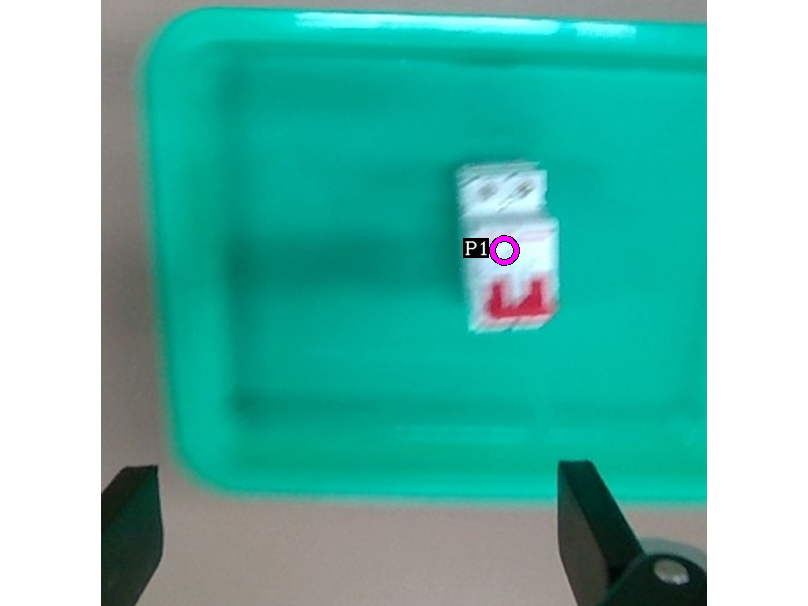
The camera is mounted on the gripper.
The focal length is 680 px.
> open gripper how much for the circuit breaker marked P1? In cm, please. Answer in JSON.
{"value_cm": 4.2}
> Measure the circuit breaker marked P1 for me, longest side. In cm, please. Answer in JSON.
{"value_cm": 7.7}
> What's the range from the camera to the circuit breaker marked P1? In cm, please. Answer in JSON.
{"value_cm": 30.1}
